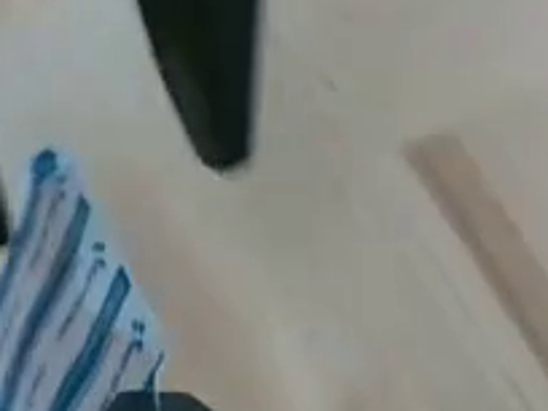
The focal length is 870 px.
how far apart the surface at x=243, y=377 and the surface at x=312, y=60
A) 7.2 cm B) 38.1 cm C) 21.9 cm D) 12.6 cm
A
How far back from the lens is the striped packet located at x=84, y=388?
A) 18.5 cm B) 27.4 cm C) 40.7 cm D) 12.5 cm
D
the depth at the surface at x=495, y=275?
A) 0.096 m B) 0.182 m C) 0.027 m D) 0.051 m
B
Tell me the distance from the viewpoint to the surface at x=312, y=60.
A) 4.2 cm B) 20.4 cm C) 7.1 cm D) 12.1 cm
B
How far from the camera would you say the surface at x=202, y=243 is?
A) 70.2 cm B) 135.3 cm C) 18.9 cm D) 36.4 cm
C
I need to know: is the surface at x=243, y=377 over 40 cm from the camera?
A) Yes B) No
B
